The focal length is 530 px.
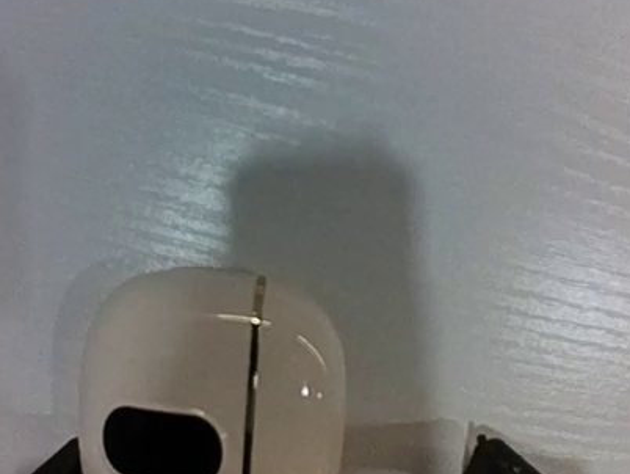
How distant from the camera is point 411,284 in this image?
0.102 meters

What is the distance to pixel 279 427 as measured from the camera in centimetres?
8.0

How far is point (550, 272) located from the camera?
0.104 metres

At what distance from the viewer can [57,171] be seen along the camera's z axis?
0.320 ft

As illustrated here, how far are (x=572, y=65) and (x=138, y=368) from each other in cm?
10.6

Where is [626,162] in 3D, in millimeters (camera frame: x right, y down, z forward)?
(70, -15, 106)

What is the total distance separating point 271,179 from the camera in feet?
0.329

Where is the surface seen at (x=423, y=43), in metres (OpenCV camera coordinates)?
(0.023, -0.039, 0.103)

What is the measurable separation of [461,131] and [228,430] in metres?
0.071

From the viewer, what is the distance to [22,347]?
97 millimetres

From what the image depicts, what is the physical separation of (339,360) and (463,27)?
7.1 centimetres

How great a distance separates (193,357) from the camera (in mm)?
79

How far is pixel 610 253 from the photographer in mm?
105

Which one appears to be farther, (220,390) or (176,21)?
(176,21)

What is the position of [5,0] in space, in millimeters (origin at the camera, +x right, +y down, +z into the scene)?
(-68, -51, 96)

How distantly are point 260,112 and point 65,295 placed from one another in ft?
0.174

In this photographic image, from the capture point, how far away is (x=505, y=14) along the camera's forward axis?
10.4cm

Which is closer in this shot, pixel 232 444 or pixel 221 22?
pixel 232 444

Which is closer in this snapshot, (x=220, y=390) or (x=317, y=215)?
(x=220, y=390)

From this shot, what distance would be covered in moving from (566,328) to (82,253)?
0.100 metres
